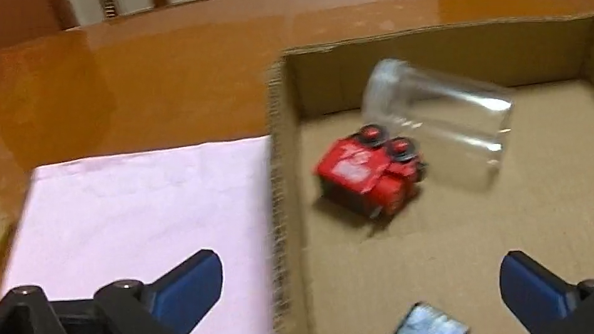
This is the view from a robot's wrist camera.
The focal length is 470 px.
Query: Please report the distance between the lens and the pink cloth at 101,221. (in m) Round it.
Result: About 0.29 meters
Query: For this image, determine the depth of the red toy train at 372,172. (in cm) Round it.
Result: About 26 centimeters
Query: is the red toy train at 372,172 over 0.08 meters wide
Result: No
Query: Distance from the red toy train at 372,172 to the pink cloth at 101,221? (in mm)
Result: About 197 millimeters
